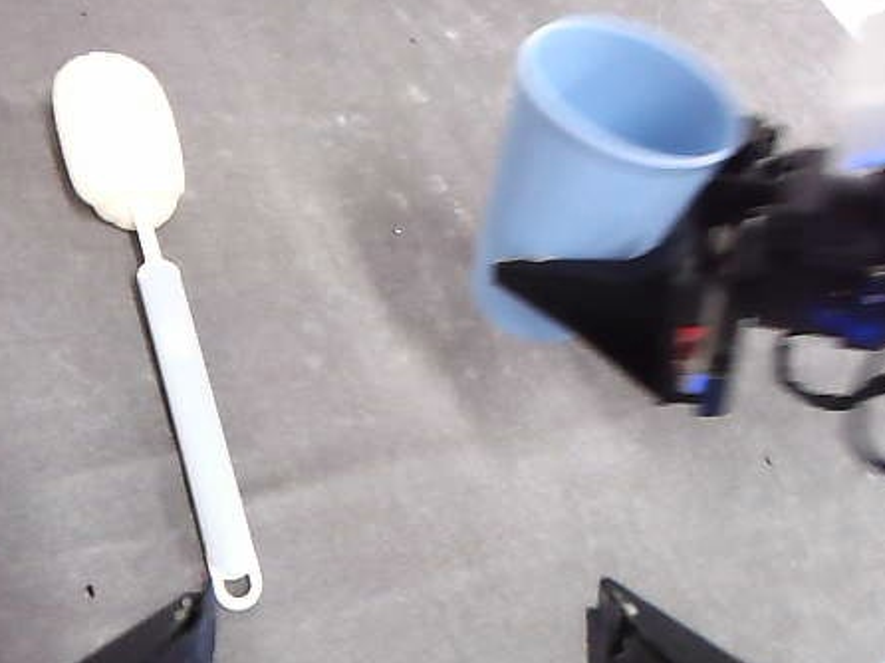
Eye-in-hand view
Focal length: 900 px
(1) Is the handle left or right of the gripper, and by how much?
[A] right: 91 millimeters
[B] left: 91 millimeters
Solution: B
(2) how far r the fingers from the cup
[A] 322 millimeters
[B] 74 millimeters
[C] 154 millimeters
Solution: A
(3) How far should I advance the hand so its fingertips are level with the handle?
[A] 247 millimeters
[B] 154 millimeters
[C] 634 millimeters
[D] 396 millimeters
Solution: A
